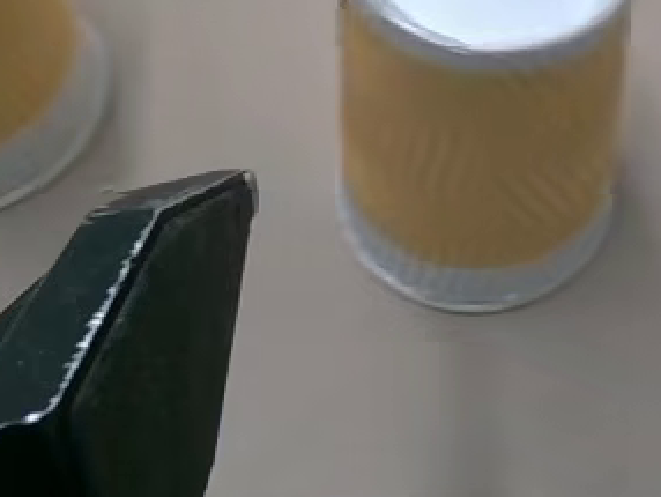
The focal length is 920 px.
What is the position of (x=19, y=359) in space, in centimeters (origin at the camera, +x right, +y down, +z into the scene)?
(-2.1, 0.7, 6.6)

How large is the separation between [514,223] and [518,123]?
0.029 m

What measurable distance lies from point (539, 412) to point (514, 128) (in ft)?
0.224

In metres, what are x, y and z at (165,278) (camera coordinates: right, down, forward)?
(-0.013, 0.002, 0.076)

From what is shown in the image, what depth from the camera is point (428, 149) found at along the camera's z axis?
17.2cm

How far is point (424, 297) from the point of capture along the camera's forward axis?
0.699 feet

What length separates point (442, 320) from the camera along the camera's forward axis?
212 mm

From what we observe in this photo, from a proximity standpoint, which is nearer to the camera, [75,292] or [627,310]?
[75,292]

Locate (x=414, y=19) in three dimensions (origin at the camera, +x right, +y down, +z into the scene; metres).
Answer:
(0.015, -0.040, 0.155)

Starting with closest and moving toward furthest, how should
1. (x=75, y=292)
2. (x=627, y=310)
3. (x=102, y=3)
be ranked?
(x=75, y=292), (x=627, y=310), (x=102, y=3)

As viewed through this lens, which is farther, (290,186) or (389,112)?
(290,186)

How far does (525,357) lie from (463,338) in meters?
0.015

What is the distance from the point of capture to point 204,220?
0.086 m

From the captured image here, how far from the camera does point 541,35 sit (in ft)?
0.498

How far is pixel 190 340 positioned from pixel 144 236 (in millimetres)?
11

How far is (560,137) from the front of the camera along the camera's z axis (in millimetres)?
171

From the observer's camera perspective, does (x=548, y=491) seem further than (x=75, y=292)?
Yes

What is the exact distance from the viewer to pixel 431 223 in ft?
0.620

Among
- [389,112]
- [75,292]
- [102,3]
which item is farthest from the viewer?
[102,3]

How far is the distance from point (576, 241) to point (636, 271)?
0.066 ft

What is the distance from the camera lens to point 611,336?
0.674 feet

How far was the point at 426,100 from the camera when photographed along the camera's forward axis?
16.2 centimetres

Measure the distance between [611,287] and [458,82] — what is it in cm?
7.9
